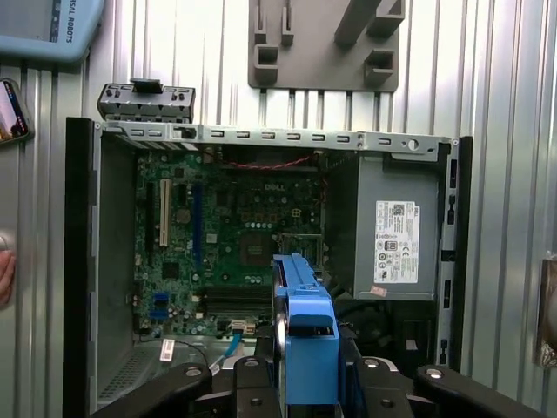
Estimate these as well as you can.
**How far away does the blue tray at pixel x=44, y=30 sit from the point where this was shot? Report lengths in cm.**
Around 42.6 cm.

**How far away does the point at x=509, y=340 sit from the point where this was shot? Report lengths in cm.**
Around 50.4 cm.

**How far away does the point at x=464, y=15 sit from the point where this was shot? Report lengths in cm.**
Around 48.6 cm.

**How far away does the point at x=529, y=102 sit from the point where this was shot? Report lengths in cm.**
Around 49.5 cm.

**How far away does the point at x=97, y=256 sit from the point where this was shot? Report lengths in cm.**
Around 30.0 cm.

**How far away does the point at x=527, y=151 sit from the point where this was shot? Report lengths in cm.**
Around 49.7 cm.

